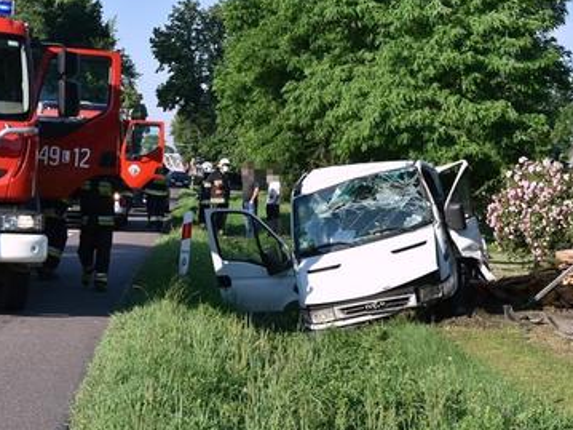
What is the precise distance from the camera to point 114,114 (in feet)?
54.5

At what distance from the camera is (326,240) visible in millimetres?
14324

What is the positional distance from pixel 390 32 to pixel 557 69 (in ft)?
23.2

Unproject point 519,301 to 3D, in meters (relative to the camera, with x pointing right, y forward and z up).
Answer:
(3.13, 15.94, -1.16)

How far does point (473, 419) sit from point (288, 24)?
141 feet

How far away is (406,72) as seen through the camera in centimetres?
3451

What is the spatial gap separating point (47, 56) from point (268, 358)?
4.81 meters

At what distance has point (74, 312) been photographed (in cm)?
1389

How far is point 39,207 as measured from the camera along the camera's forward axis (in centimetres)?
1268

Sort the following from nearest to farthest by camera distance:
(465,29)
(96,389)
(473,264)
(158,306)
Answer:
1. (96,389)
2. (158,306)
3. (473,264)
4. (465,29)

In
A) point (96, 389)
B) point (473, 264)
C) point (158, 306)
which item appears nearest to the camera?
point (96, 389)

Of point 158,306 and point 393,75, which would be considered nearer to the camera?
point 158,306

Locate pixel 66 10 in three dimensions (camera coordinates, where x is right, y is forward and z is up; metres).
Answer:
(-12.03, 65.95, 11.17)

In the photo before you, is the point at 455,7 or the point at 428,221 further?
the point at 455,7

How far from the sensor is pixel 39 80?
12842mm

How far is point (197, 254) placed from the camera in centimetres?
2253

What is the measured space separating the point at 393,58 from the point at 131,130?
8222mm

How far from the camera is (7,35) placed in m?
12.6

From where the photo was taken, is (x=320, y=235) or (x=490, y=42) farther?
(x=490, y=42)

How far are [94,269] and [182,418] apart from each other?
10.0 metres

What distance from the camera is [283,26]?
50.9 meters

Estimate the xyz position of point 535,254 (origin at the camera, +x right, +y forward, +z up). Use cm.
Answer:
(449, 2139, -72)

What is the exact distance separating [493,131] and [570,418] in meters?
27.1
